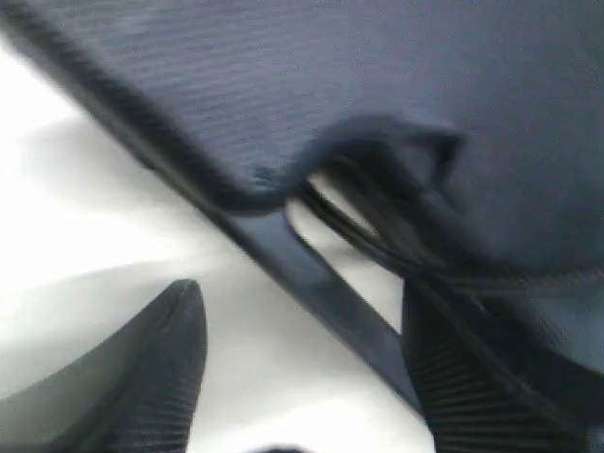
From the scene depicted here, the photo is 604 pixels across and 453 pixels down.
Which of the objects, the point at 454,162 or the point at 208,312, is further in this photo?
the point at 208,312

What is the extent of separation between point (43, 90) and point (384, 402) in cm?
16.8

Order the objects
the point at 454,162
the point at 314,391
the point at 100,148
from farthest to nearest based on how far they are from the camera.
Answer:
the point at 314,391 > the point at 100,148 > the point at 454,162

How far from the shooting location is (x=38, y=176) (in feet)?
0.467

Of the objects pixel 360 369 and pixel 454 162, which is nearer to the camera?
pixel 454 162

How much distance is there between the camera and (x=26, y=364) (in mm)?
146

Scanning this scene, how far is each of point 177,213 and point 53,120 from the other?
46 mm

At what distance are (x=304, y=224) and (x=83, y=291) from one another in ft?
0.250

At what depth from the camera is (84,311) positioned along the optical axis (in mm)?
151

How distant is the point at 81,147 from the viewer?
5.73 inches

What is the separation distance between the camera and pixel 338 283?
0.133 metres

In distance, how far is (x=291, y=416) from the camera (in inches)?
7.15

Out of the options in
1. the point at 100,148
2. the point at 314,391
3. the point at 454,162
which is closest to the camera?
the point at 454,162

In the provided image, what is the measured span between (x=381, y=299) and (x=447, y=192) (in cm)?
7.7

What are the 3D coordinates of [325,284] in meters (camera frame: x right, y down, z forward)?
(0.006, 0.016, 0.130)

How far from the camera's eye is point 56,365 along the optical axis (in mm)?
149

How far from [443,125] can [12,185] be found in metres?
0.124

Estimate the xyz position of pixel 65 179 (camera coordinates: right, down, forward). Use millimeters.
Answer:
(-73, -15, 145)

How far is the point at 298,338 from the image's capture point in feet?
0.589

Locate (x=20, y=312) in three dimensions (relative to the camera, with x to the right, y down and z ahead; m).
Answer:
(-0.085, 0.026, 0.144)

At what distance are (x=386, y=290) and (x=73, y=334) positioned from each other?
11.3cm

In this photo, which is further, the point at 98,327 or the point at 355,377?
the point at 355,377

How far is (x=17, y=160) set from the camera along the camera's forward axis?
140 millimetres
